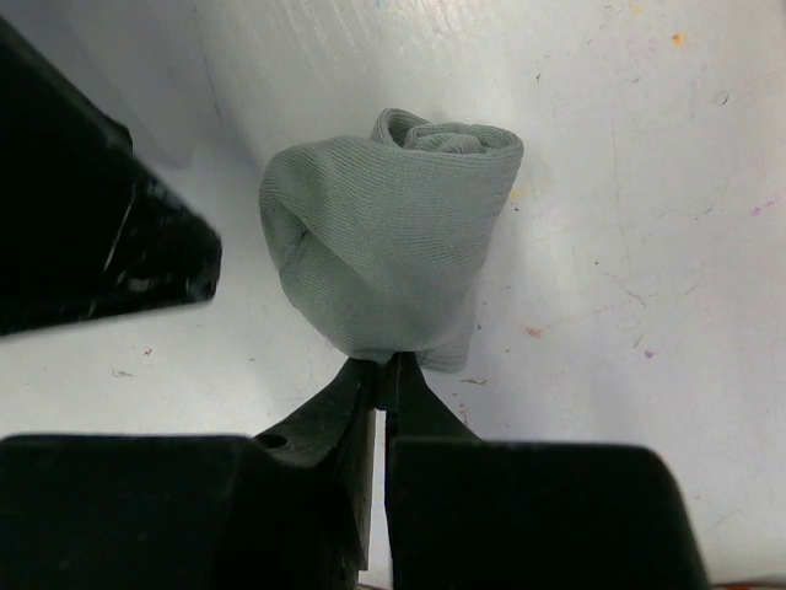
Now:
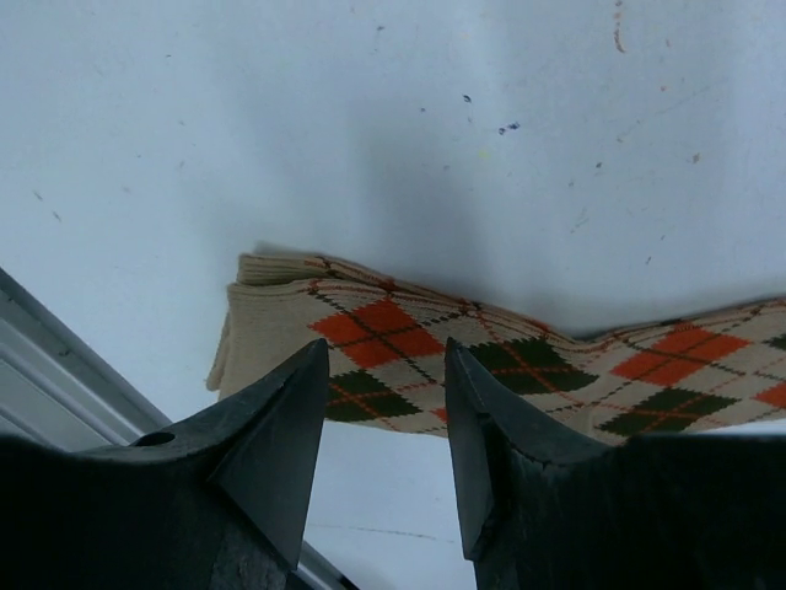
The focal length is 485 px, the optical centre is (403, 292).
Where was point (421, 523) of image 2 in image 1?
out of view
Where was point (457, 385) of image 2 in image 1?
on the gripper
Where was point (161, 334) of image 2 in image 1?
out of view
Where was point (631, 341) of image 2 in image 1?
out of view
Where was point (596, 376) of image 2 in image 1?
out of view
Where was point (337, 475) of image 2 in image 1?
out of view
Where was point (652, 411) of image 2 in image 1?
out of view
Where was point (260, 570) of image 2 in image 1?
on the gripper
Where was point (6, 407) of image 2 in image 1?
out of view
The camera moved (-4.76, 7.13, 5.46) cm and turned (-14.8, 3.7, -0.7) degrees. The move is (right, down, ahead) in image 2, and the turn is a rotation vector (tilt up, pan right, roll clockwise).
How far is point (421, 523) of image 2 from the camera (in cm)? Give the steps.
Same point in image 1: out of view, so can't triangulate
Depth by eye ≈ 29.0 cm
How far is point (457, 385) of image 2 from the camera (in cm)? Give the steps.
Same point in image 1: it moves with the camera, so can't triangulate
Depth by eye ≈ 11.6 cm
